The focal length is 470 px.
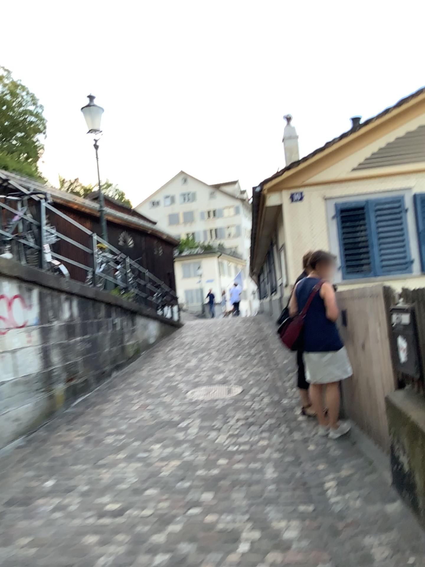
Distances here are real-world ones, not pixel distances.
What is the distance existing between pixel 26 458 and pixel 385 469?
2830 millimetres

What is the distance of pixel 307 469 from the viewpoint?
11.0ft

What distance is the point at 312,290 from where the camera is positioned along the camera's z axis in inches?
160

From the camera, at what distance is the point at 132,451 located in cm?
395

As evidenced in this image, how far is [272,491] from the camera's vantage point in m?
3.07

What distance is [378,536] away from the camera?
2.43 metres

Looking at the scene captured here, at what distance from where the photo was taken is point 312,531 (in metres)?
2.56

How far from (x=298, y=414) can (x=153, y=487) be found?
186cm

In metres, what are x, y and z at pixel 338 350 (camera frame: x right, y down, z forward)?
(1.09, 0.62, 4.05)

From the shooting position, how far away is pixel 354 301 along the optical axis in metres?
3.75

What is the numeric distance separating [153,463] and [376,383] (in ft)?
5.95

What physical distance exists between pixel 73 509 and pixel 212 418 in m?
1.93

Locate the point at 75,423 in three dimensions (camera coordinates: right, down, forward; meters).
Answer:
(-1.43, 1.53, 4.93)

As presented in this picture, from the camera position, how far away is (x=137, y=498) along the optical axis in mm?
3082

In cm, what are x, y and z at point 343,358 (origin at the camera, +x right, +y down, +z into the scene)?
(114, 70, 407)

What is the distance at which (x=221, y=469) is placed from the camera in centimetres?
347
